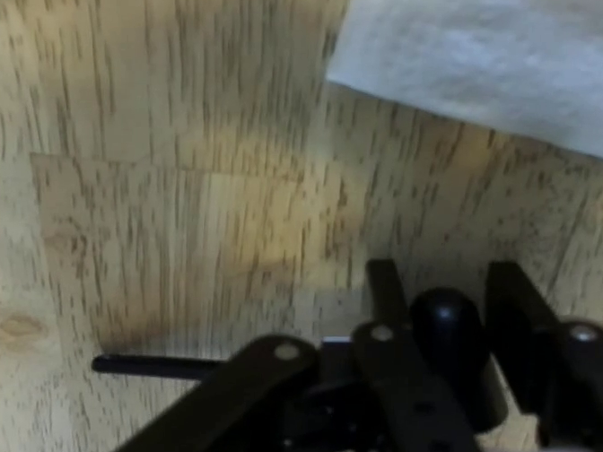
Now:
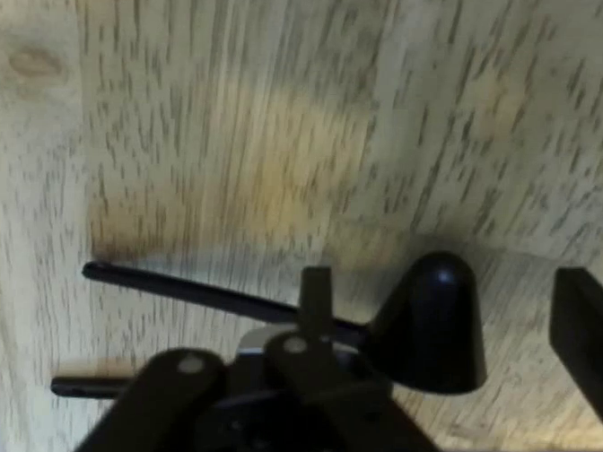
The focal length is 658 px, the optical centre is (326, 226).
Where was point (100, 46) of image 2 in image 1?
[72, 311]
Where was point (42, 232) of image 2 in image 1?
[36, 446]
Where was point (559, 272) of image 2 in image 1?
moved
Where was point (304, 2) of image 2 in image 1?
[230, 270]
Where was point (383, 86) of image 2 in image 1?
[303, 321]
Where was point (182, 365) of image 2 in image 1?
on the gripper
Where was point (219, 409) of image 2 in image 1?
on the gripper
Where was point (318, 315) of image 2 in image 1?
on the gripper
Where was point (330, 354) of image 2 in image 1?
on the gripper
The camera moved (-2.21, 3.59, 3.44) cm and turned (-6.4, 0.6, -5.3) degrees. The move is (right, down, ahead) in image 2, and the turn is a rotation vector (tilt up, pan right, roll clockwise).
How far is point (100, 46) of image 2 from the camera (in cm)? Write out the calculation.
In image 1: (72, 311)
Lens distortion: small
Without the rotation = (72, 311) rotated by (6.4, -0.6, 5.3) degrees = (62, 213)
Shift in y = 213 − 46 = 167 px
Pixels from centre = 213 − 226 = -13 px
Depth = (focal length × move down − pixels from centre × move ahead) ÷ shift = (658 × 3.59 − (-13) × 3.44) ÷ 167 = (2362.22 − (-44.72)) ÷ 167 = 2406.94 ÷ 167 = 14.4 cm
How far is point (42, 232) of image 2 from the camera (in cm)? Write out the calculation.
In image 1: (36, 446)
Lens distortion: small
Without the rotation = (36, 446) rotated by (6.4, -0.6, 5.3) degrees = (21, 341)
Shift in y = 341 − 232 = 109 px
Pixels from centre = 341 − 226 = 115 px
Depth = (focal length × move down − pixels from centre × move ahead) ÷ shift = (658 × 3.59 − 115 × 3.44) ÷ 109 = (2362.22 − 395.6) ÷ 109 = 1966.62 ÷ 109 = 18.0 cm
